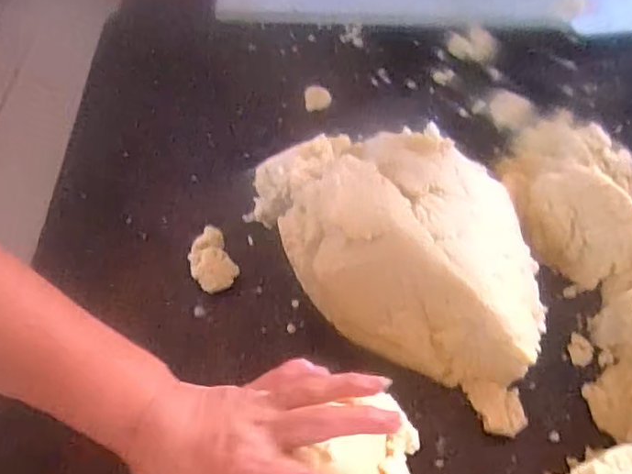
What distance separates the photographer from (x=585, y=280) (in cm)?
57.6

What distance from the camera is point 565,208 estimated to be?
0.566 metres

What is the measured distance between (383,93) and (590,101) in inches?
10.79

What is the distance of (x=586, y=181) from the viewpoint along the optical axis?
1.837 feet

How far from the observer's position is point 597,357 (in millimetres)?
542

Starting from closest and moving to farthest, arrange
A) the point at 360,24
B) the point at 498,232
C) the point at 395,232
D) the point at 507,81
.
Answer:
the point at 395,232, the point at 498,232, the point at 507,81, the point at 360,24

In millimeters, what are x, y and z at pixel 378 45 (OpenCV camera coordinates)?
(90, -275, 814)

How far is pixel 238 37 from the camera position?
0.770m

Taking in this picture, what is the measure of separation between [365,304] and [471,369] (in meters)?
0.110

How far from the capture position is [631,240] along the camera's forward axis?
1.819 feet

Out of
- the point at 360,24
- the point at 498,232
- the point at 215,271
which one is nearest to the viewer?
the point at 498,232

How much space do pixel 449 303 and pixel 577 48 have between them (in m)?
0.523

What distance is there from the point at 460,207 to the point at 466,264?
6.2 cm

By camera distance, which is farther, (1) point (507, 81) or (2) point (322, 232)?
(1) point (507, 81)

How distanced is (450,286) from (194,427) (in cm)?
22.1

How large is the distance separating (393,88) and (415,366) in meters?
0.436

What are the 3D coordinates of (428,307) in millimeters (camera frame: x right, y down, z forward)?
(91, 57, 464)

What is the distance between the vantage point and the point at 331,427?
0.361 metres

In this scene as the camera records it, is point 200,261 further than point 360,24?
No

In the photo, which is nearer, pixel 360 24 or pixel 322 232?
pixel 322 232

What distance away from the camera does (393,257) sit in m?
0.453

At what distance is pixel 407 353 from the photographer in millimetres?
498

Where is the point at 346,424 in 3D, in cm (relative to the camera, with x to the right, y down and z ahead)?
(1.9, 11.8, 36.2)
